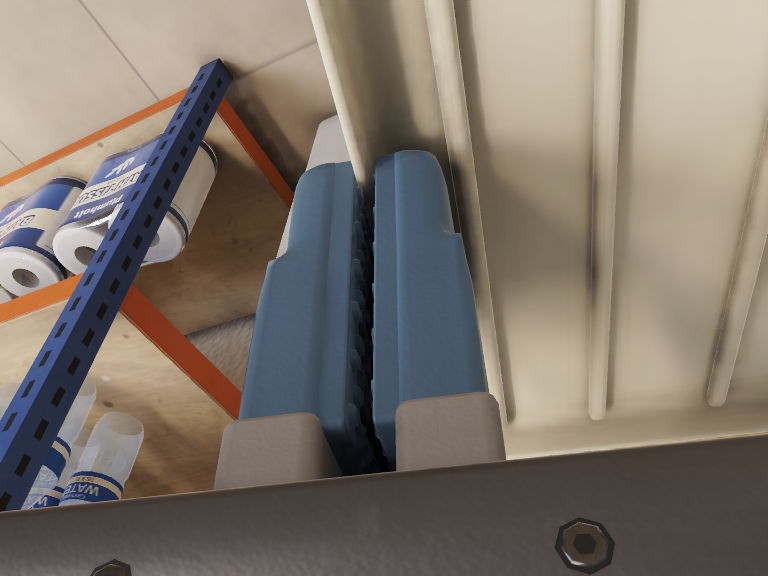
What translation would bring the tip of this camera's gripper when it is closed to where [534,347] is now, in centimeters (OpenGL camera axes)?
(3.3, -2.2, -2.9)

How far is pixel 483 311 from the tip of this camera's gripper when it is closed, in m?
0.03

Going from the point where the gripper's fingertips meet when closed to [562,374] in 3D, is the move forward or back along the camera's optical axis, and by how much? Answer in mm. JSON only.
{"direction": "forward", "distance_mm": 36}

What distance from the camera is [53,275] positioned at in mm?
1100

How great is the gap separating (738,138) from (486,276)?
1.96 inches

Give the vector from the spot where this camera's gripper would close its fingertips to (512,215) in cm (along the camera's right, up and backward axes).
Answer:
(2.3, 0.5, -0.1)

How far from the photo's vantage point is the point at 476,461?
73 mm

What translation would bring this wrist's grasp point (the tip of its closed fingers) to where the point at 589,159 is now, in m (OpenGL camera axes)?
(0.035, 0.013, 0.008)

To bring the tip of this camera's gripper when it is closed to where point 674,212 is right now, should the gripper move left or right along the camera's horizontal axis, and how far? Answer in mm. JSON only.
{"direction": "right", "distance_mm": 53}

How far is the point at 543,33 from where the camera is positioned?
10.7cm

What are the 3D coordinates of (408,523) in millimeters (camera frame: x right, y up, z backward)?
(2, -21, -64)

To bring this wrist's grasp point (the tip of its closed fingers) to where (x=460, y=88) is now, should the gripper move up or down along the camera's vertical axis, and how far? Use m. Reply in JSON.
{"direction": "up", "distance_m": 0.022}

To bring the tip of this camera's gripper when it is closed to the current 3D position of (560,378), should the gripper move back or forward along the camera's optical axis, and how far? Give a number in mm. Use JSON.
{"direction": "forward", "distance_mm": 38}

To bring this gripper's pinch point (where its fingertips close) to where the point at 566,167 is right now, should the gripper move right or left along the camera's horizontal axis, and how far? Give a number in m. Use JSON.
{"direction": "right", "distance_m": 0.031}

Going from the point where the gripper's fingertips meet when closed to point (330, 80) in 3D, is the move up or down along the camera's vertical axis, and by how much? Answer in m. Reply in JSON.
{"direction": "up", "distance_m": 0.021}

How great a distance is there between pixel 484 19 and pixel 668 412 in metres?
0.11

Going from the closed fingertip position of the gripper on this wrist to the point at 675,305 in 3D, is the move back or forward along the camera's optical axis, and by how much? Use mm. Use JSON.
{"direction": "forward", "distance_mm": 20}

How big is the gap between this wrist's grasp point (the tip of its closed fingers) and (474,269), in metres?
0.02

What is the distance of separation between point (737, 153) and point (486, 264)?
4.8 centimetres

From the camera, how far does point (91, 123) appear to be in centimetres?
125.5
